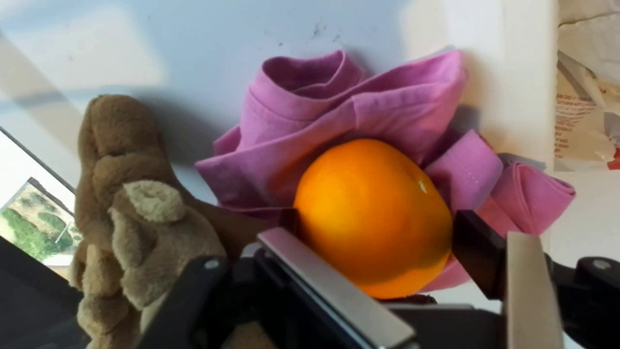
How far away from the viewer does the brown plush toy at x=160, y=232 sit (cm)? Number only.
14.1
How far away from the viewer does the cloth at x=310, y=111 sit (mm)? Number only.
149
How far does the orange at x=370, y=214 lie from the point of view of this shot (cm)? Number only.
13.9
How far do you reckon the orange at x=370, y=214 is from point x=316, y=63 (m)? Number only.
0.073
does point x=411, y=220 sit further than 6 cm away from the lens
Yes
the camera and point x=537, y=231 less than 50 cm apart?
Yes
